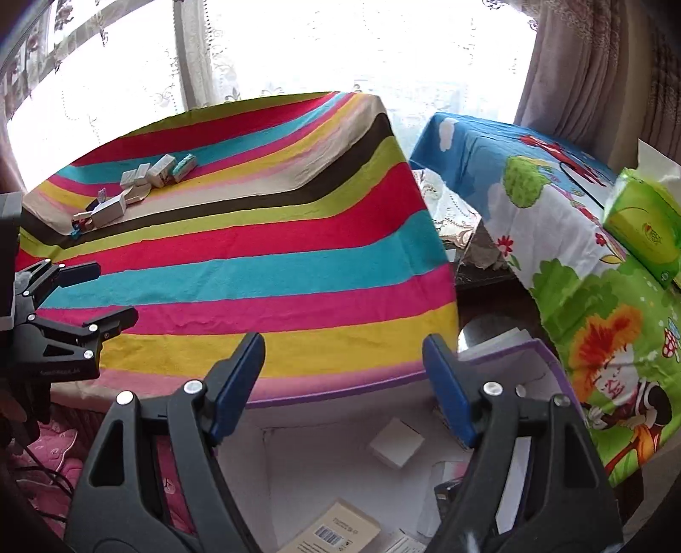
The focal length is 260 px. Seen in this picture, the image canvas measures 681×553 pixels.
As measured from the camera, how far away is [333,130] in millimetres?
395

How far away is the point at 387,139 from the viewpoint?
0.982 ft

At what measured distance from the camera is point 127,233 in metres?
0.345

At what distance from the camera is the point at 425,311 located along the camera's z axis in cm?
23.9

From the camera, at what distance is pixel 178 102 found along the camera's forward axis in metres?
0.494

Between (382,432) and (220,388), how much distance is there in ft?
0.646

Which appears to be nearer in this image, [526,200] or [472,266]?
[526,200]

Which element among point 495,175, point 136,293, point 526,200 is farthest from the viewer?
point 495,175

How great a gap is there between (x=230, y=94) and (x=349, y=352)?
63.6cm

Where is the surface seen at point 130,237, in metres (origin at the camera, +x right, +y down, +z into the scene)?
(-0.365, -0.048, 0.336)

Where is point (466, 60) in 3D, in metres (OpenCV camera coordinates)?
(0.317, -0.532, 0.467)

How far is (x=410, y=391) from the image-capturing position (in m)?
0.206

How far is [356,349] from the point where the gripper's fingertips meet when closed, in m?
0.093

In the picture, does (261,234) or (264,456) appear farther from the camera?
(261,234)

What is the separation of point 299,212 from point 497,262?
0.890m

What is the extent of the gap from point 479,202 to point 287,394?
1.336 ft

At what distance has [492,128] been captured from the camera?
43.2 centimetres

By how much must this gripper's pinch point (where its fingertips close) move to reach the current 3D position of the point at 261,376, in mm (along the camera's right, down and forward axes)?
(-70, 55, 65)

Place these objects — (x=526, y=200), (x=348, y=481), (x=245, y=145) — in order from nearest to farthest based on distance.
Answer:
(x=348, y=481)
(x=526, y=200)
(x=245, y=145)

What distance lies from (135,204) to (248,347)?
0.553 m

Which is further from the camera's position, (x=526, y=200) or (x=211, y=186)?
(x=211, y=186)

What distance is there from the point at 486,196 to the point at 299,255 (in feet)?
1.011

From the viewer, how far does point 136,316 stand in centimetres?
16.5

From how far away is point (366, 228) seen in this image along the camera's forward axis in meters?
0.322

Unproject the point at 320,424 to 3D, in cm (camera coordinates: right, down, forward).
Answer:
(-2.6, 17.4, 24.7)

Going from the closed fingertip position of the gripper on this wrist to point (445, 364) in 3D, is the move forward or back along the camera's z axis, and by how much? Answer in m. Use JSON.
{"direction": "back", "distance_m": 0.041}

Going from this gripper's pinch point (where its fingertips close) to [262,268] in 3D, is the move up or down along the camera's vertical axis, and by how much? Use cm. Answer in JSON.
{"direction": "up", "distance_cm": 3.3}
